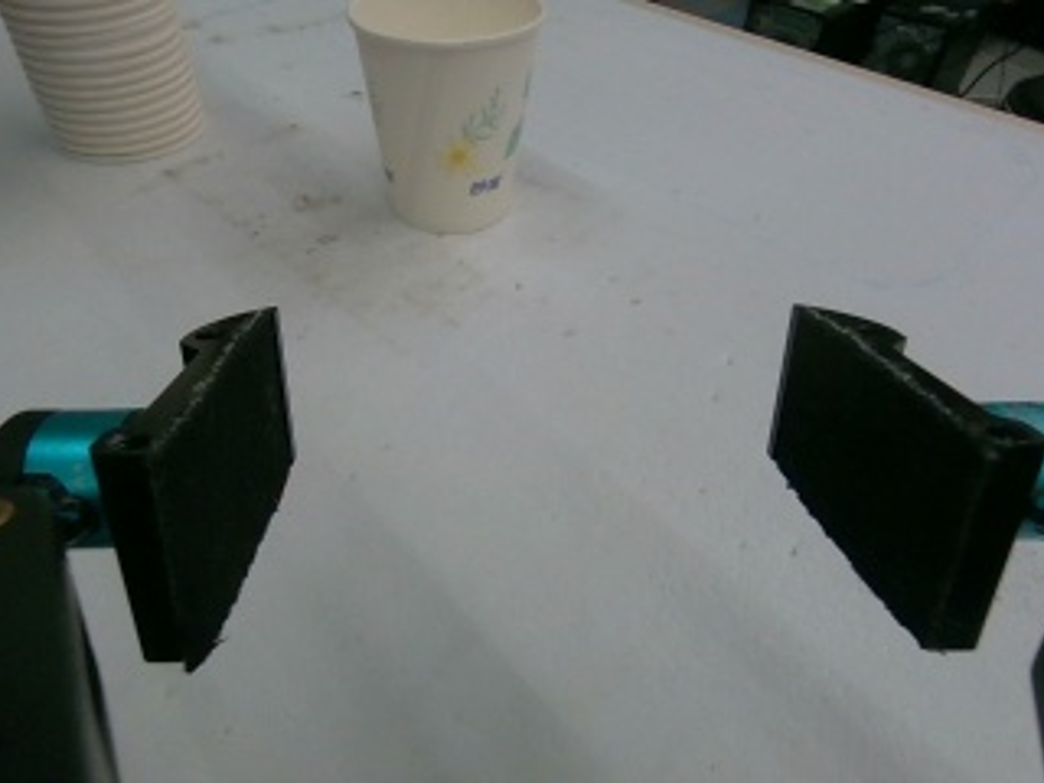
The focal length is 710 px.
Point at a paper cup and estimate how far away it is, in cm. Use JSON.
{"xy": [445, 47], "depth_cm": 23.6}
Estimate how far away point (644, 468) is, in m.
0.21
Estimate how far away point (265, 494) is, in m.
0.10
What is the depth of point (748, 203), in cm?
31.8
